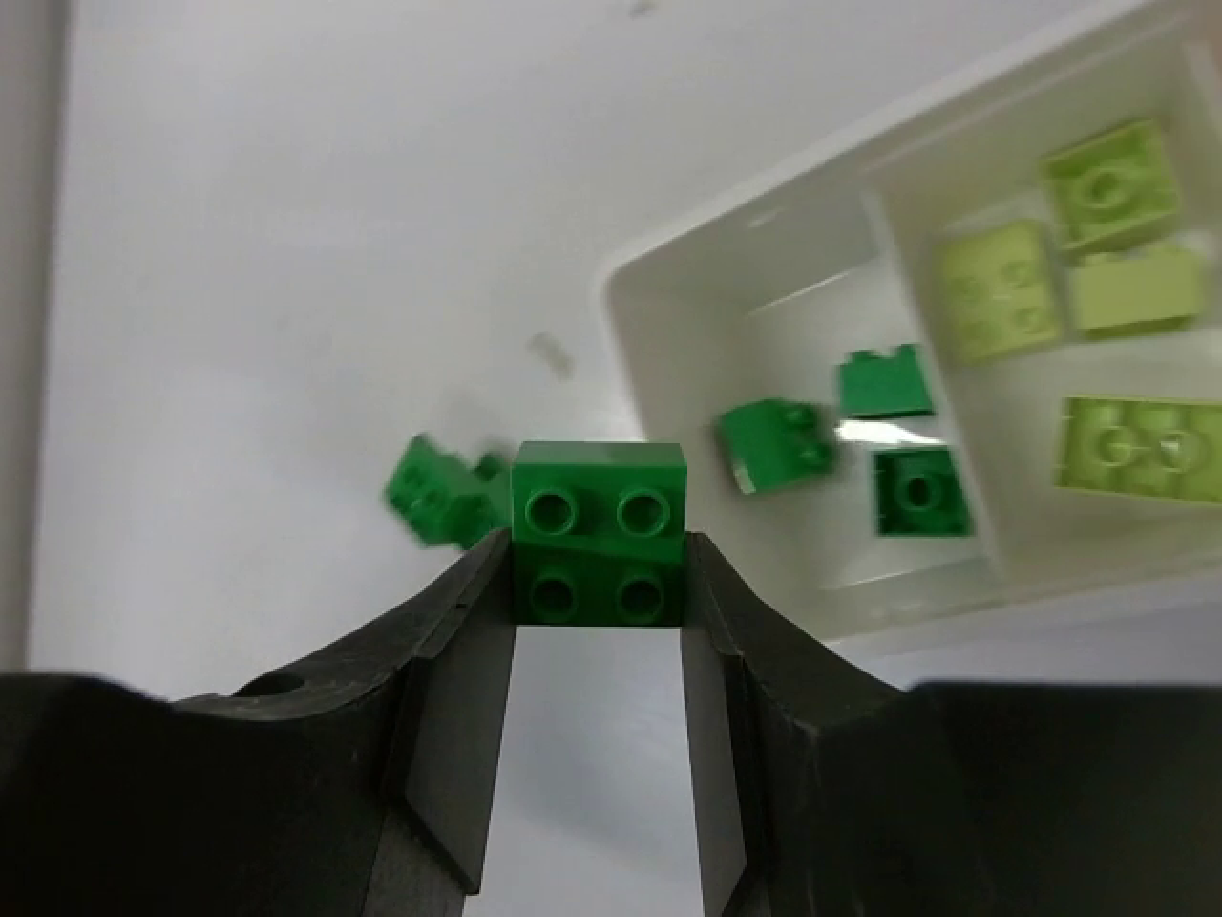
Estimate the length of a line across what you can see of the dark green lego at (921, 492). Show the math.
Real span ≈ 3.1 cm
Edges: (919, 447), (924, 535)
Span in pixels = √((924 − 919)² + (535 − 447)²) = 88 px
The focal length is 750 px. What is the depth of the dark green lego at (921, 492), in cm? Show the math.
Distance = focal length × real span / span in pixels = 750 × 3.1 / 88 = 26.4 cm
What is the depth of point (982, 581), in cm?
22.7
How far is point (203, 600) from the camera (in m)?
0.526
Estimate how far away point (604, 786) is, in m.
0.359
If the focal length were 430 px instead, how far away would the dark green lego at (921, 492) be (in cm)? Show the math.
Distance = focal length × real span / span in pixels = 430 × 3.1 / 88 = 15.1 cm
